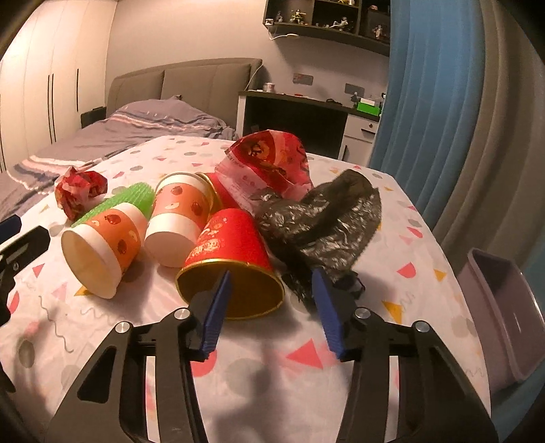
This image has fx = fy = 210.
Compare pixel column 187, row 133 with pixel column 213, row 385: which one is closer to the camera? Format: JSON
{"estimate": "pixel column 213, row 385"}

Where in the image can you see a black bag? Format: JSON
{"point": [323, 218]}

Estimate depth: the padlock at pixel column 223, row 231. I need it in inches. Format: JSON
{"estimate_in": null}

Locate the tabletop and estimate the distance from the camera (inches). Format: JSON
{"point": [391, 211], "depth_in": 14.1}

